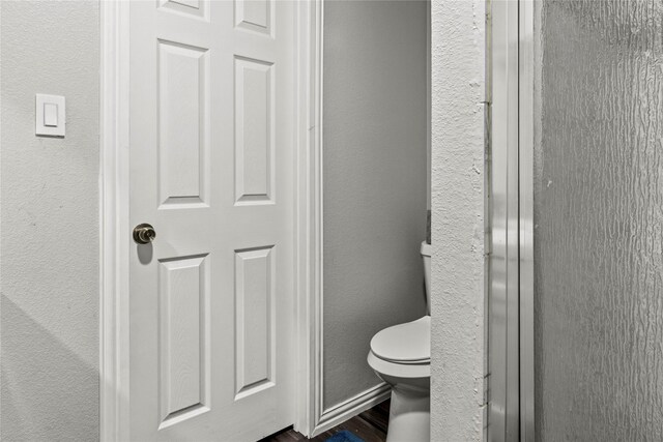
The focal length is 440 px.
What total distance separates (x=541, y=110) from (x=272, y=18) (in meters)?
1.23

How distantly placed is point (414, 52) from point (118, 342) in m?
1.78

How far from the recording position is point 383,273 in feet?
6.56

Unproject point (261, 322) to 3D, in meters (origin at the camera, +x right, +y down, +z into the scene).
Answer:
(-0.26, 0.38, 1.64)

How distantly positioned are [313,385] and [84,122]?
1.21m

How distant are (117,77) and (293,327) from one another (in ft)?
3.51

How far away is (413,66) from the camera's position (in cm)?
212

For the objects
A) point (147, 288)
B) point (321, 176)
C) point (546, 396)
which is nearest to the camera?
point (546, 396)

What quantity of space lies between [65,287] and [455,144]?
110cm

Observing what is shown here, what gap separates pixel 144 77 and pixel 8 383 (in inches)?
36.5

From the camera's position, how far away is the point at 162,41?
138 cm

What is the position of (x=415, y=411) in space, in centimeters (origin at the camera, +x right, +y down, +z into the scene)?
(31, 69, 159)

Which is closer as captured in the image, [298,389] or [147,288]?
[147,288]

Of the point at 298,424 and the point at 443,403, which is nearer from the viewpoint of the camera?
the point at 443,403

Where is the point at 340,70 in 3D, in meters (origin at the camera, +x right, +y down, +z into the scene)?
(0.04, -0.61, 1.76)

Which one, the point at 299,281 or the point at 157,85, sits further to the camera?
the point at 299,281

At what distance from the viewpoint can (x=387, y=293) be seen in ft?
6.64

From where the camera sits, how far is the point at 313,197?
1.68 metres

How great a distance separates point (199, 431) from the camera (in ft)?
4.90

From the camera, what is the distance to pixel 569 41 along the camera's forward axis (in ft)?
2.10

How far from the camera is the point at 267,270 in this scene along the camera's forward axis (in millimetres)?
1660

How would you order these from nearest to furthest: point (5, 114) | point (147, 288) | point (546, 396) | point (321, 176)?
1. point (546, 396)
2. point (5, 114)
3. point (147, 288)
4. point (321, 176)

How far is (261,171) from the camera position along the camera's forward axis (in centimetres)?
162
